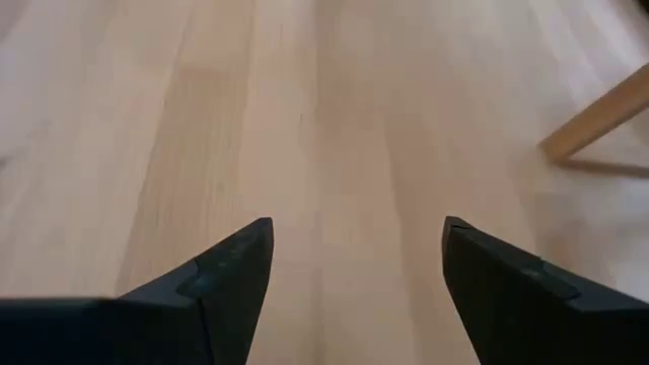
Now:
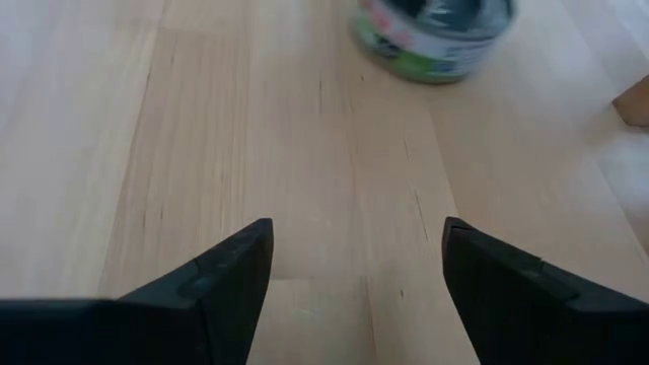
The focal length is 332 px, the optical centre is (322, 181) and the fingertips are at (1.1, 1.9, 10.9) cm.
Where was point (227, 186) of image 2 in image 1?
[223, 193]
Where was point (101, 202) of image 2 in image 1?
[125, 204]
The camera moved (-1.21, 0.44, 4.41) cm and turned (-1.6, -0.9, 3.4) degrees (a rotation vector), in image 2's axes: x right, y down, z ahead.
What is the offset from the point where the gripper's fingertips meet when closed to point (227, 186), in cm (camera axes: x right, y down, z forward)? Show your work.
Match in image 1: (223, 193)
Lens distortion: small
Without the rotation = (223, 193) rotated by (1.6, 0.9, -3.4) degrees = (229, 189)
Parallax in y = 189 - 186 = 3 px, too small to triangulate
Estimated depth ~ 14.1 cm
Right of the camera = (x - centre x) * depth / focal length = (227 - 322) * 14.1 / 332 = -4.0 cm
Down from the camera = (y - centre y) * depth / focal length = (186 - 181) * 14.1 / 332 = 0.2 cm
Offset = (right, down, depth) - fingertips = (-4.0, 0.2, 14.1) - (1.1, 1.9, 10.9) = (-5.1, -1.7, 3.2) cm
Between the fingers? no
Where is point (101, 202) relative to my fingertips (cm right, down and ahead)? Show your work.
Match in image 1: (125, 204)
Lens distortion: small
Without the rotation = (125, 204) rotated by (1.6, 0.9, -3.4) degrees = (134, 206)
Parallax in x = 134 - 101 = 33 px
Pixels from centre = 134 - 322 = -188 px
Depth = (focal length * move right - pixels from centre * move ahead) / parallax = (332 * (-1.21) - (-188) * 4.41) / 33 = (-401.72 - (-829.08)) / 33 = 427.36 / 33 = 13.0 cm
Right of the camera = (x - centre x) * depth / focal length = (101 - 322) * 13.0 / 332 = -8.7 cm
Down from the camera = (y - centre y) * depth / focal length = (202 - 181) * 13.0 / 332 = 0.8 cm
Offset = (right, down, depth) - fingertips = (-8.7, 0.8, 13.0) - (1.1, 1.9, 10.9) = (-9.8, -1.1, 2.1) cm
Between the fingers? no
